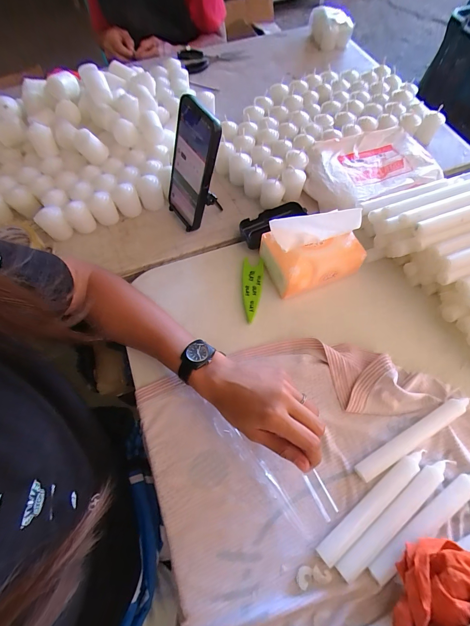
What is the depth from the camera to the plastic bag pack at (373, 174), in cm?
50.4
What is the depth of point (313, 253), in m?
0.385
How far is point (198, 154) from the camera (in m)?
0.418
